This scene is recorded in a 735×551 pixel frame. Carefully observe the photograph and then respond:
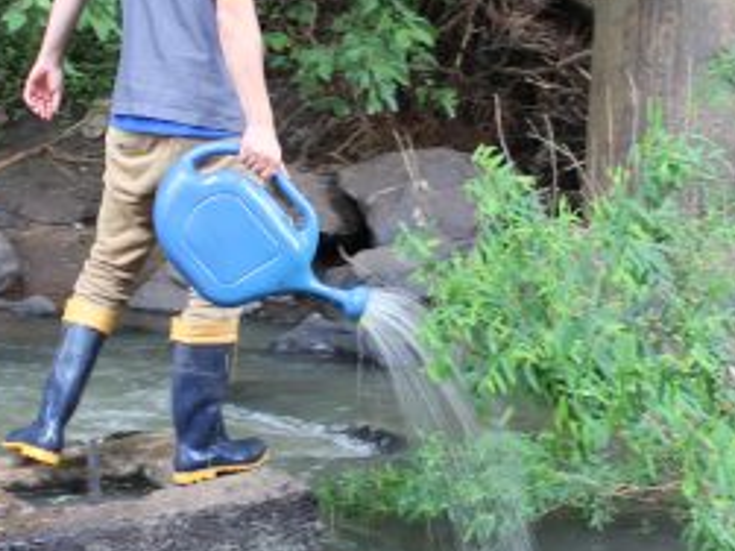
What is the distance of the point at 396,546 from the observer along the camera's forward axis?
573cm

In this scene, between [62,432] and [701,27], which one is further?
[701,27]

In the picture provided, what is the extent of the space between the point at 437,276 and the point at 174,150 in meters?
0.83

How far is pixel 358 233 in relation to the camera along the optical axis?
33.2ft

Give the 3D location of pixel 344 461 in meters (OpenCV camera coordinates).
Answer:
(-0.08, 0.63, 6.62)

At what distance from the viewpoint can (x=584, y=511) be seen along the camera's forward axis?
5778 mm

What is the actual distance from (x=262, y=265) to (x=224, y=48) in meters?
0.56

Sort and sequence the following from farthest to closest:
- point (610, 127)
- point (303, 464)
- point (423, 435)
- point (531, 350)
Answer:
point (610, 127)
point (303, 464)
point (423, 435)
point (531, 350)

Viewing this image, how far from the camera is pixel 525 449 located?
17.0 feet

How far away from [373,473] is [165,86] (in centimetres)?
154

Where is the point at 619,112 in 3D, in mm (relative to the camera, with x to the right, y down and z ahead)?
(1241, -801, 9637)

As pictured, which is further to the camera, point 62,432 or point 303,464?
point 303,464

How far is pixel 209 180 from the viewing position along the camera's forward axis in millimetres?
4980

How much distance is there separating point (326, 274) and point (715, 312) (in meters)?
5.35

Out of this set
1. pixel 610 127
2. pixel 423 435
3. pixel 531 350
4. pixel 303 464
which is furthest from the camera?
pixel 610 127

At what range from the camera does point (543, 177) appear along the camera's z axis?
1179 cm

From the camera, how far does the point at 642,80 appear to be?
31.0 feet

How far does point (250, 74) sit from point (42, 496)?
50.2 inches

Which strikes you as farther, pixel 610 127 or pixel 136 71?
pixel 610 127

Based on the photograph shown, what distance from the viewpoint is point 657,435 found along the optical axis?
460 centimetres

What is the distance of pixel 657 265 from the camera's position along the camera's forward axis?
15.1 feet

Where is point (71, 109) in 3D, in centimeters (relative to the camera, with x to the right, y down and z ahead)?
(-177, -99, 1165)

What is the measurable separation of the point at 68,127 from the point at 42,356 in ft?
10.8
